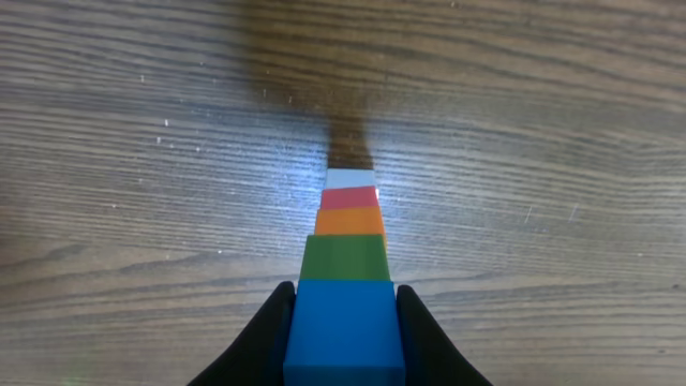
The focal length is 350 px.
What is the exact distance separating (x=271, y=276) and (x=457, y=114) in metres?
0.146

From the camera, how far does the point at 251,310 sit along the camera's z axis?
9.23 inches

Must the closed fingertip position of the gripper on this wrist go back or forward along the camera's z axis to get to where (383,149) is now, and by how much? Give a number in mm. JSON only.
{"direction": "forward", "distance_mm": 90}

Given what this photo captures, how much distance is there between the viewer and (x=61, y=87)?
0.174 metres

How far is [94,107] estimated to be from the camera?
0.584 ft

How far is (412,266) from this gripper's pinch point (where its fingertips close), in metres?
0.131

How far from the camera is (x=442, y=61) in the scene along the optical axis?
0.557ft

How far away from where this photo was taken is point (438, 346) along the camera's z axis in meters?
0.063

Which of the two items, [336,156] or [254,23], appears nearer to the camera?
[254,23]

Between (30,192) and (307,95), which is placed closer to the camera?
(307,95)

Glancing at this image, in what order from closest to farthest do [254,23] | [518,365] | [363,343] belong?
1. [363,343]
2. [254,23]
3. [518,365]

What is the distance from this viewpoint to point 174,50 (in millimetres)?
167

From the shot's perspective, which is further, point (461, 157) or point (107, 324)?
point (107, 324)

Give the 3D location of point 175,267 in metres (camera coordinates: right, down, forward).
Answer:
(-0.106, 0.045, 0.219)

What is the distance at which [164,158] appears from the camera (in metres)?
0.189

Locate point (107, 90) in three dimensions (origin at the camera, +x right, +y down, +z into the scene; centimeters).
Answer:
(-11.9, -5.4, 17.5)

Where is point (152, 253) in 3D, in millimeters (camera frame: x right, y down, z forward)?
(-118, 35, 215)

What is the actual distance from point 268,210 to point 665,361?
310 mm

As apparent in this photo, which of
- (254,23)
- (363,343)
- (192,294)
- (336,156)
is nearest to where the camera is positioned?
(363,343)

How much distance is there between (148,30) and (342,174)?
0.378ft

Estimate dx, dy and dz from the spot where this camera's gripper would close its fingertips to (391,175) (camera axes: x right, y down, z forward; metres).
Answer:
(0.026, -0.041, 0.097)

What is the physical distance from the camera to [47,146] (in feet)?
0.610

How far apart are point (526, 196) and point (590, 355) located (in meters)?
0.149

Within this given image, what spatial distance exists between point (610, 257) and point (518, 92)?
128 millimetres

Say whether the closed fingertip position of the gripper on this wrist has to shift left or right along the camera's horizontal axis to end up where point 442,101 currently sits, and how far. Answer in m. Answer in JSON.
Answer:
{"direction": "right", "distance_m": 0.050}

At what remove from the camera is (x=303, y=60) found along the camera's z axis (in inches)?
6.67

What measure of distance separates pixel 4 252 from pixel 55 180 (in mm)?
66
